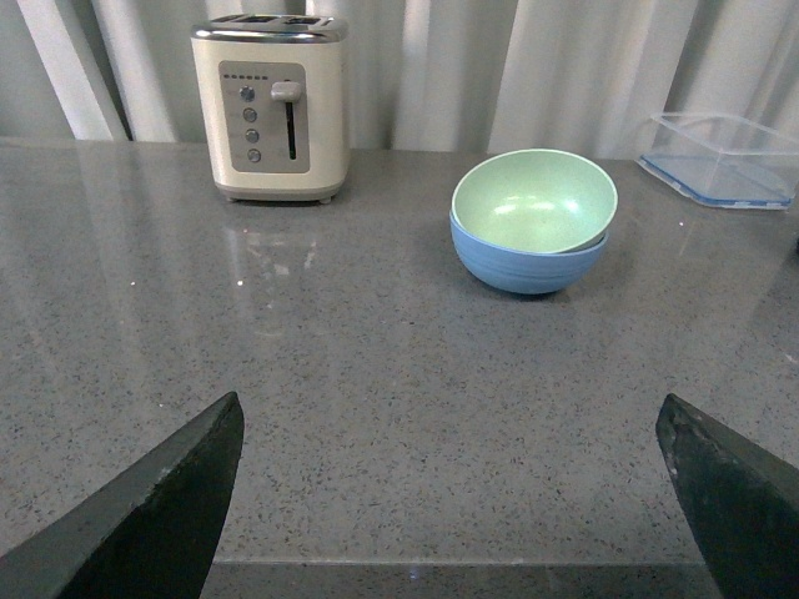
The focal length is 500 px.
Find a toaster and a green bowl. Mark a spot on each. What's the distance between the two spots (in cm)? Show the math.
Toaster: pixel (270, 69), depth ≈ 47.9 cm
Green bowl: pixel (526, 200), depth ≈ 46.0 cm
Difference across the image ≈ 27.5 cm
Depth difference = 47.9 − 46.0 = 1.9 cm
Straight-line distance = √(difference across the image² + depth difference²) = √(27.5² + 1.9²) = 27.6 cm
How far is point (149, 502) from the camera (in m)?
0.069
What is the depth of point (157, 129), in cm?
76.1
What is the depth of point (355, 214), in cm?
57.1
